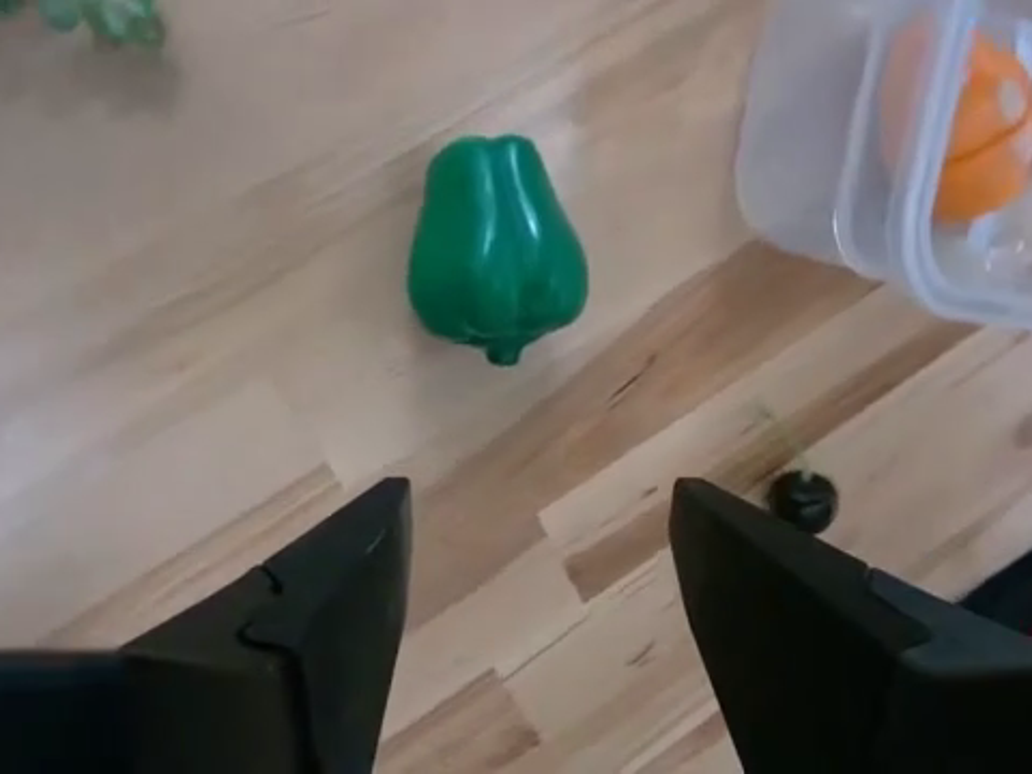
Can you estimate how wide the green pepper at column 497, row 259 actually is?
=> ~0.043 m
